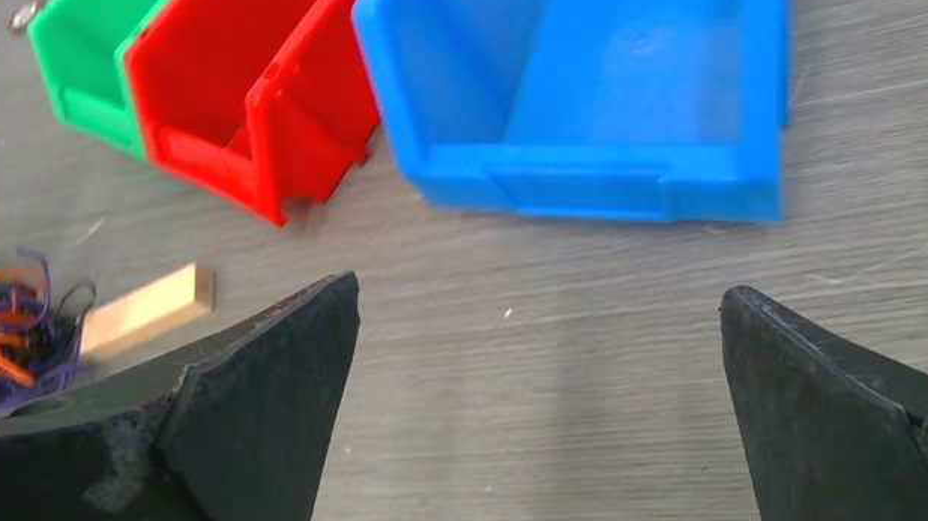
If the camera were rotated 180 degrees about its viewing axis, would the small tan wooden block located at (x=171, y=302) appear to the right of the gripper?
yes

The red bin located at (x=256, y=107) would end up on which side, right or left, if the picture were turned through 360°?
left

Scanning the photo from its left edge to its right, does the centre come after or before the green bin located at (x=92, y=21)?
after

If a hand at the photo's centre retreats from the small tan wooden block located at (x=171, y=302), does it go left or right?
right

